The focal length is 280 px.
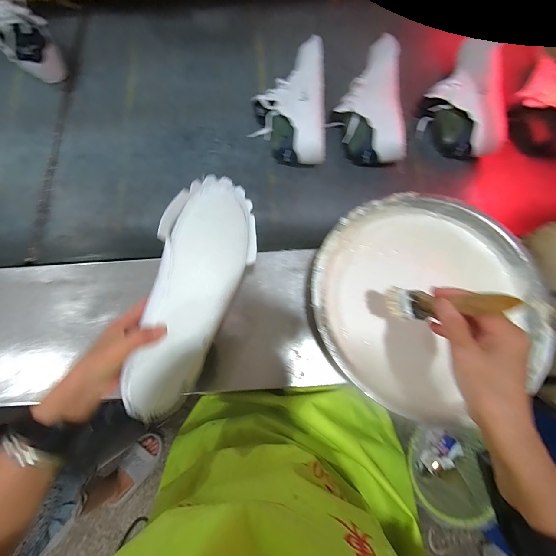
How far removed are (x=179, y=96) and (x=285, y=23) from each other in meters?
0.367

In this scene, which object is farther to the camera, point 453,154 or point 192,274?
point 453,154

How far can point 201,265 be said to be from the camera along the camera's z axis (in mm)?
344

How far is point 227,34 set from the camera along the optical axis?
0.716 meters

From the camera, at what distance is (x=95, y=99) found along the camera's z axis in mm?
659

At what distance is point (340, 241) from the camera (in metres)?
0.447

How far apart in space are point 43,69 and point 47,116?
0.355 feet

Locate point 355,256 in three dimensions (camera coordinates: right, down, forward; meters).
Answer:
(0.125, -0.035, 0.453)

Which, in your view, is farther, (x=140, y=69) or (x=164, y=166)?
(x=140, y=69)

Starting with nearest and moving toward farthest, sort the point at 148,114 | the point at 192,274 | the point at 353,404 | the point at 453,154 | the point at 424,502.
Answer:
the point at 192,274, the point at 353,404, the point at 453,154, the point at 148,114, the point at 424,502

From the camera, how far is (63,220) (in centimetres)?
57.9

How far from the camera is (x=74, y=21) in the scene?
735 mm

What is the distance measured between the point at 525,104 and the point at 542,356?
0.541 metres

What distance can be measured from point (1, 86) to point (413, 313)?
1.033 metres

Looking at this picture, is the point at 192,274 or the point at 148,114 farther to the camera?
the point at 148,114

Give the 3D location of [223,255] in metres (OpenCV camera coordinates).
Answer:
(-0.069, -0.028, 0.353)

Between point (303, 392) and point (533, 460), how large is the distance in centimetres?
29.0

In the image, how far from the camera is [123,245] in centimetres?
57.8

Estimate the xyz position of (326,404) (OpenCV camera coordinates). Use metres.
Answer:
(0.077, 0.199, 0.440)

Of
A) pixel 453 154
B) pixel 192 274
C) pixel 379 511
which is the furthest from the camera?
pixel 453 154

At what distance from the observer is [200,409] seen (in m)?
0.560

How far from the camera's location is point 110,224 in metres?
0.589

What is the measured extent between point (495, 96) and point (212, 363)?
743 mm
